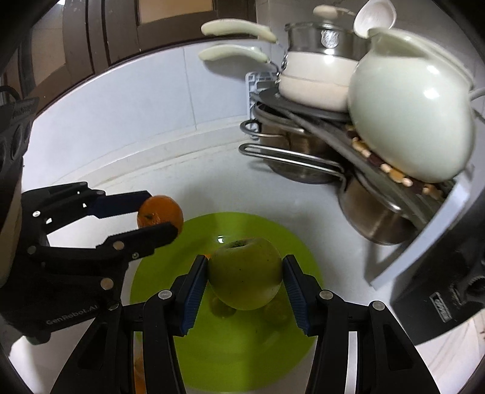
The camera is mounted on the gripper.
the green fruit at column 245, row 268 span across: 1.8 inches
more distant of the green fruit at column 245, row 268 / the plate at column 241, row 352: the plate
